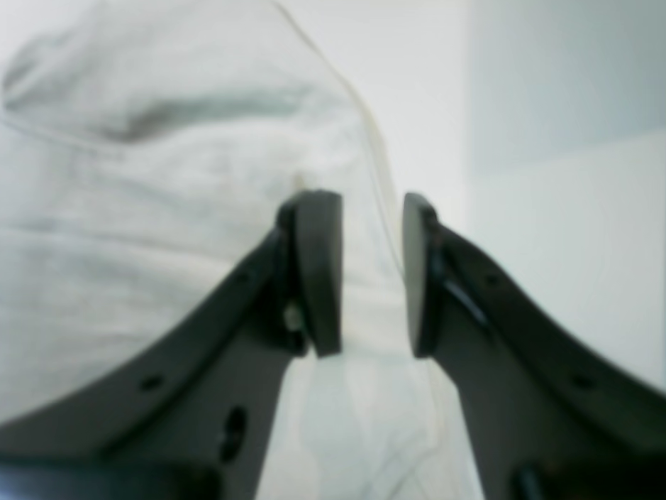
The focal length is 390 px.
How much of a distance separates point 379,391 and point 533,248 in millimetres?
101

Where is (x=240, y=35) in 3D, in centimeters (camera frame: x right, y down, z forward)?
(-5.6, -13.2, 24.6)

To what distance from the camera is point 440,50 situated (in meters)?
0.227

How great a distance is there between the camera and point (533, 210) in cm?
18.9

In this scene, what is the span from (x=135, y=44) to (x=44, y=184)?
101 mm

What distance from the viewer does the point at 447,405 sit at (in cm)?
16.8

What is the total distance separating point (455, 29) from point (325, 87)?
8.8 centimetres

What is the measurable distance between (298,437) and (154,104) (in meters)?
0.200

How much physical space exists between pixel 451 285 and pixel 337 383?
0.110 metres

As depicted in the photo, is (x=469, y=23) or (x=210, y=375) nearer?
(x=210, y=375)

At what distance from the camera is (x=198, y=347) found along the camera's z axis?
67mm

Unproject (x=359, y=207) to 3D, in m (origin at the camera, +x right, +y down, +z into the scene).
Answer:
(0.015, -0.022, 0.202)

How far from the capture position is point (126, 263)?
20.8 cm

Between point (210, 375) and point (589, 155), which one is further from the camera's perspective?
point (589, 155)

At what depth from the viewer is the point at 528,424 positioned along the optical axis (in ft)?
0.193

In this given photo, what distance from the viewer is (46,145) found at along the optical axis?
0.779 ft

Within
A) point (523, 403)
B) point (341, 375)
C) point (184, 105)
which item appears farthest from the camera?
point (184, 105)

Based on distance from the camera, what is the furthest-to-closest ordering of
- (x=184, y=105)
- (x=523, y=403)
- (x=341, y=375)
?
(x=184, y=105) > (x=341, y=375) > (x=523, y=403)

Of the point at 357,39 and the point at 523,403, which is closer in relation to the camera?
the point at 523,403

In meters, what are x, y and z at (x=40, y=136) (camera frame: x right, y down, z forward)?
(-0.168, -0.066, 0.240)

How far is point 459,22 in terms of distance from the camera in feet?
0.760

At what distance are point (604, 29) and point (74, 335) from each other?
13.27 inches

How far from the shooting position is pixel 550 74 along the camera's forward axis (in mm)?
213
